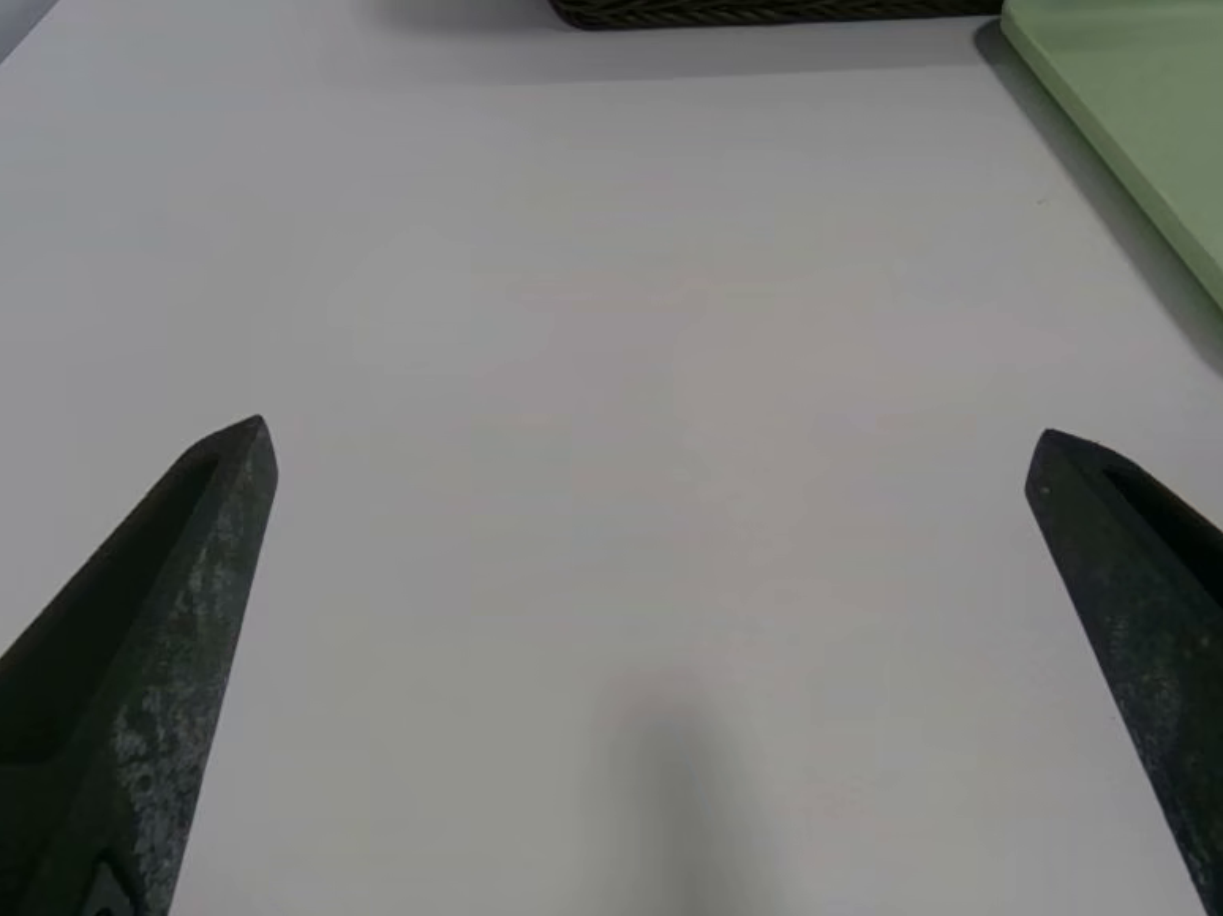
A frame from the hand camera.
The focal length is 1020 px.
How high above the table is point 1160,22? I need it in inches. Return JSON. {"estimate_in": 0.0}
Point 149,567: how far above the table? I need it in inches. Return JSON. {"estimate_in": 4.0}
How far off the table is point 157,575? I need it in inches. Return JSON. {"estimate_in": 4.0}
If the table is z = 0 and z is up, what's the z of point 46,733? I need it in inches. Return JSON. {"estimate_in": 4.2}
